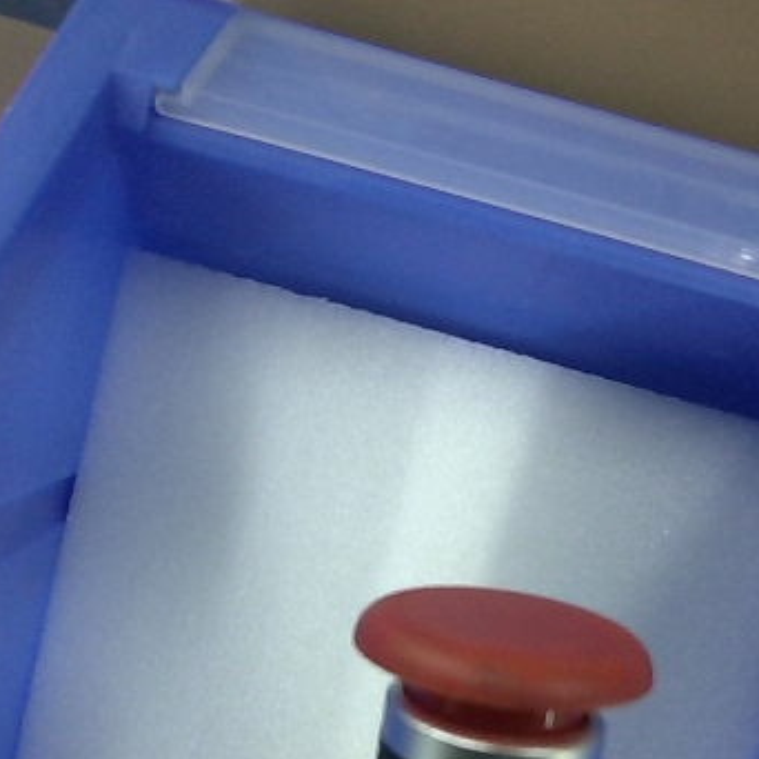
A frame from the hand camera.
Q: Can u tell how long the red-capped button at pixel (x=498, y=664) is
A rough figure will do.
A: close to 4 cm
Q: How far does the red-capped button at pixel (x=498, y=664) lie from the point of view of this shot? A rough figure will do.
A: It's about 13 cm away.
